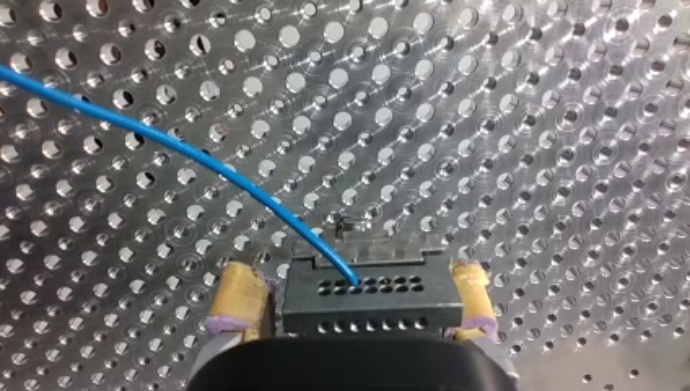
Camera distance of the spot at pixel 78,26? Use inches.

Approx. 9 inches

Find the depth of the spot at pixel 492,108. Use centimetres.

Approx. 26 centimetres

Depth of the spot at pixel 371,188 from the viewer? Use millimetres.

Approx. 270 millimetres

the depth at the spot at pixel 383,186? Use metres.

Approx. 0.27 metres

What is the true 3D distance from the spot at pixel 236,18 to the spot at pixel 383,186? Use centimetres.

Approx. 11 centimetres

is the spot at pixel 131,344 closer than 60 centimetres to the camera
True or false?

True

